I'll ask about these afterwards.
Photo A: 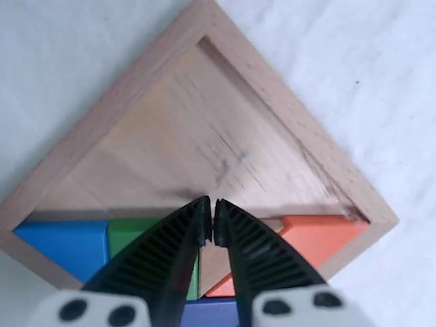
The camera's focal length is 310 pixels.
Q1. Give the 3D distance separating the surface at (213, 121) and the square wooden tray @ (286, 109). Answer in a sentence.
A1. The 3D distance between the surface at (213, 121) and the square wooden tray @ (286, 109) comes to 2.7cm.

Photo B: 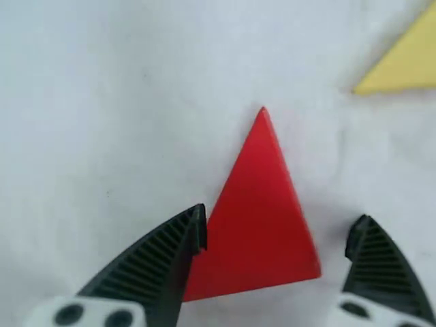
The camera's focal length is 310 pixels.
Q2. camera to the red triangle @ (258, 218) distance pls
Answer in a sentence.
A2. The red triangle @ (258, 218) has a depth from the camera of 12.7cm.

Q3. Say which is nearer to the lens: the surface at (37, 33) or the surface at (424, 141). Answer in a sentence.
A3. Looking at the surface at (37, 33) and the surface at (424, 141), the camera sits closer to the surface at (424, 141).

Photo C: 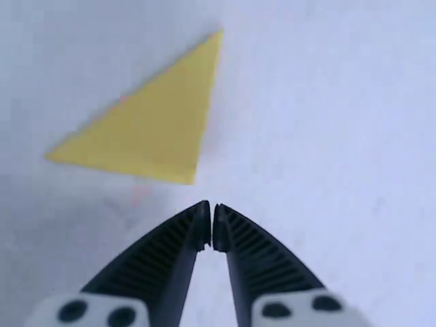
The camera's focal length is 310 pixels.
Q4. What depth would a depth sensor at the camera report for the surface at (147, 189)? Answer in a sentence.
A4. The z-distance from the camera to the surface at (147, 189) is 16.3cm.

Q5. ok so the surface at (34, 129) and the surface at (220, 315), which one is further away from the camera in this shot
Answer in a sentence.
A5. Of the two, the surface at (34, 129) and the surface at (220, 315), the farther is the surface at (220, 315).

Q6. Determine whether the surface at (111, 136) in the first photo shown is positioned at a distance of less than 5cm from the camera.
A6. No.

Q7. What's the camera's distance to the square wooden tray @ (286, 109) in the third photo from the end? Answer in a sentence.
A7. The z-distance from the camera to the square wooden tray @ (286, 109) in the third photo from the end is 11.0cm.

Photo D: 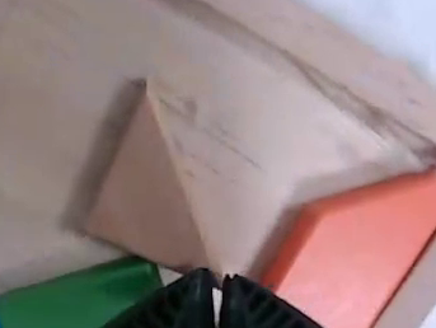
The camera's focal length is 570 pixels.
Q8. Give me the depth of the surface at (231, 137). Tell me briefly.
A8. The scene depth at the surface at (231, 137) is 12.0cm.

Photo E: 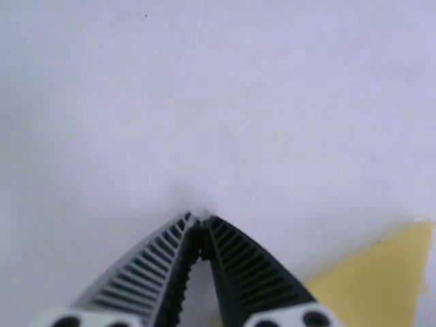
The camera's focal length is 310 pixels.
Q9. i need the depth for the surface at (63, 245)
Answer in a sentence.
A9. In camera coordinates, the surface at (63, 245) has a depth of 13.4cm.

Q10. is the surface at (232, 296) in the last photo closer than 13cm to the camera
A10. Yes.

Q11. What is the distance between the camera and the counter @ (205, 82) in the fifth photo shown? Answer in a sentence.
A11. The distance from the camera to the counter @ (205, 82) in the fifth photo shown comes out to 14.8cm.

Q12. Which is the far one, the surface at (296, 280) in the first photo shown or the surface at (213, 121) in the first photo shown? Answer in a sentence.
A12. Out of the surface at (296, 280) in the first photo shown and the surface at (213, 121) in the first photo shown, the one further from the camera is the surface at (213, 121) in the first photo shown.

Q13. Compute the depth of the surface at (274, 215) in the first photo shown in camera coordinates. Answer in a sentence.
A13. From the lens, the surface at (274, 215) in the first photo shown is about 12.6cm away.

